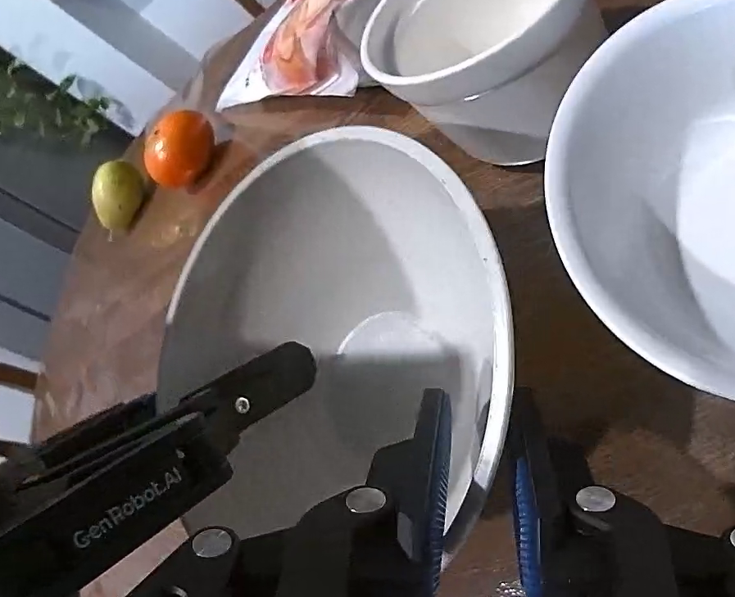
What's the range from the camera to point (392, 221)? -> 16.0 centimetres
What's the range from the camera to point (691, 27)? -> 10.3 centimetres
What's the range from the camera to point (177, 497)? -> 10.7 centimetres
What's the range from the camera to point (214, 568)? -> 7.0 centimetres
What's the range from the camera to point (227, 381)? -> 15.9 centimetres
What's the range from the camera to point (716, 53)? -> 10.6 centimetres
